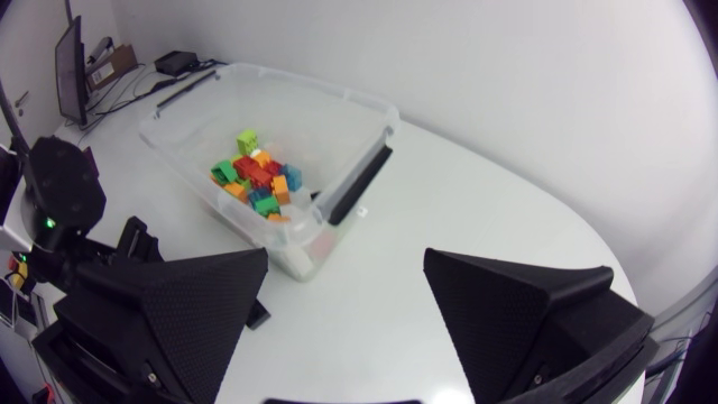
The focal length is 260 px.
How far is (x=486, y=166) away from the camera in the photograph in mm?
471

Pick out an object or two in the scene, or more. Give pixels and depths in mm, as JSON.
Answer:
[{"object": "container", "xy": [338, 107], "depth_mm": 291}, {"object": "black clip", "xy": [357, 185], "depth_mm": 206}]

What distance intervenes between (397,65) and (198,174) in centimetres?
44.9

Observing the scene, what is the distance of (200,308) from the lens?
5.9 cm

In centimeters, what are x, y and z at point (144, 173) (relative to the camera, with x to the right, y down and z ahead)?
(-43.9, -3.4, 41.8)

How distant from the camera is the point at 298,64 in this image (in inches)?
24.46

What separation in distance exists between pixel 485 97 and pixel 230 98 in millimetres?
456

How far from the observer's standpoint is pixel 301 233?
16.4cm

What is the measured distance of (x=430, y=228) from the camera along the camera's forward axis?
372 millimetres

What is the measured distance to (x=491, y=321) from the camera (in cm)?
6.0

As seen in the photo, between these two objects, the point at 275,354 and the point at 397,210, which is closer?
the point at 275,354

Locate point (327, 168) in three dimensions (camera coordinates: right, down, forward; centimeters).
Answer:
(-3.1, -2.9, 36.0)

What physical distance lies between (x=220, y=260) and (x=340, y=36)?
56.4 cm

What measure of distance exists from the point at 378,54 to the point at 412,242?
0.389 metres

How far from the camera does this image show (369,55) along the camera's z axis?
1.642 ft

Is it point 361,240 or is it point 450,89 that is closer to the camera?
point 361,240

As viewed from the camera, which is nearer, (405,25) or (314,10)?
(405,25)

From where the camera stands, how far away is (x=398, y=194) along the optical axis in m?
0.412
